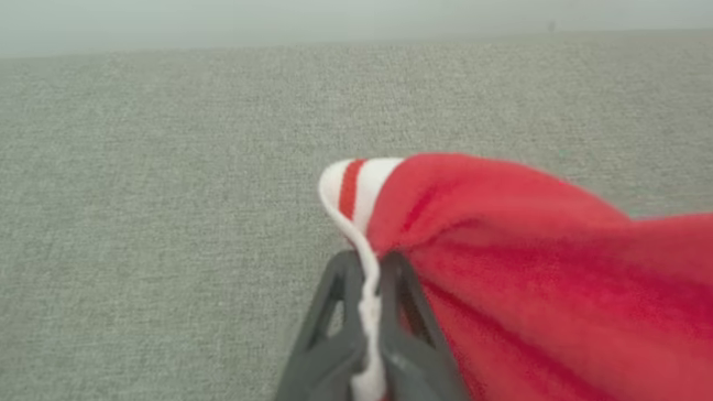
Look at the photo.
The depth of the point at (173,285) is 16.3 cm.
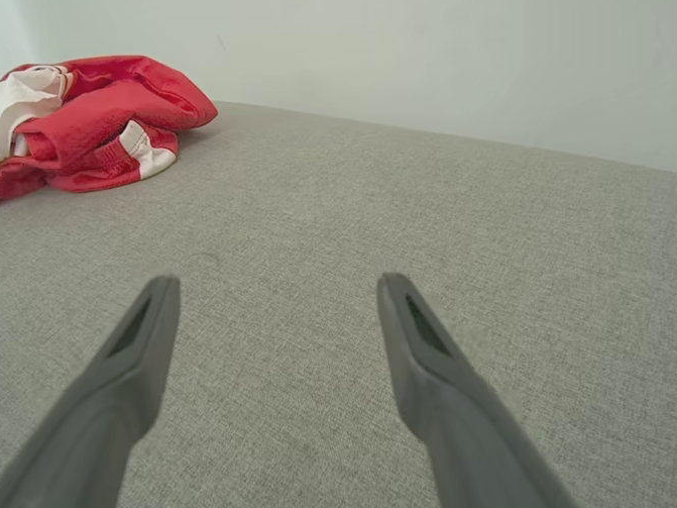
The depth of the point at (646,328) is 21.8 cm.
